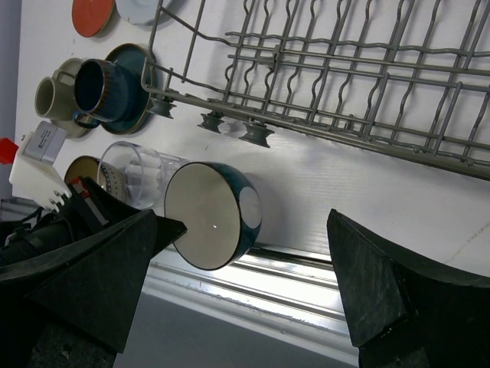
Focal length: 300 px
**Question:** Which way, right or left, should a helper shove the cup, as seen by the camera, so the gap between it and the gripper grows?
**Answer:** left

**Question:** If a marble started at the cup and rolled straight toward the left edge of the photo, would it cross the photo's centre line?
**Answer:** no

